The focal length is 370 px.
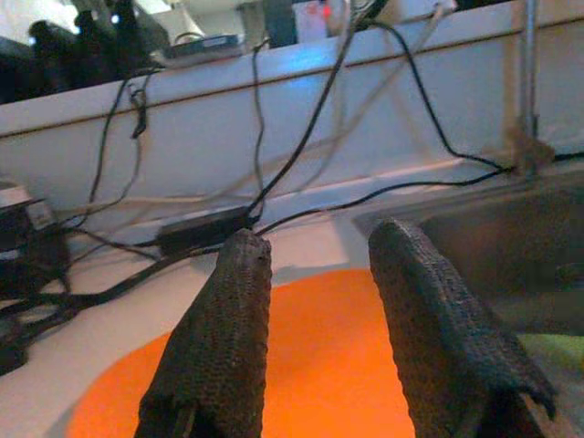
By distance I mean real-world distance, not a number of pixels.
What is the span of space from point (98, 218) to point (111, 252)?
0.180 feet

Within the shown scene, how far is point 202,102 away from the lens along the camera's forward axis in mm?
506

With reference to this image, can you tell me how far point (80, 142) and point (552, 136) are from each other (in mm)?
701

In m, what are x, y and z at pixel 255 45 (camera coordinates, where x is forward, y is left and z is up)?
(0.500, 0.052, 0.239)

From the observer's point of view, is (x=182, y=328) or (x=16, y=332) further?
(x=16, y=332)

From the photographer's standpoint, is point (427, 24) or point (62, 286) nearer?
point (62, 286)

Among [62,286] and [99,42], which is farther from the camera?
[99,42]

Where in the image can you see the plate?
[318, 384]

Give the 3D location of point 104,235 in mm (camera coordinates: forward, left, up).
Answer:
(550, 282, -22)

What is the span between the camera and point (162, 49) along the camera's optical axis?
1.474 ft

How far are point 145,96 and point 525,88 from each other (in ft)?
1.65

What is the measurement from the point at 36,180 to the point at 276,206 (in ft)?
1.15

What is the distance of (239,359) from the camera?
6.2 centimetres

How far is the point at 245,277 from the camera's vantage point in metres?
0.08

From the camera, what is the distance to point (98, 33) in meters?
0.53

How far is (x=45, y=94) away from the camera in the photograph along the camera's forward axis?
1.809 feet

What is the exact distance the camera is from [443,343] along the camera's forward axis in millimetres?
61

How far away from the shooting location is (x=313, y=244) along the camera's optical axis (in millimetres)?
456
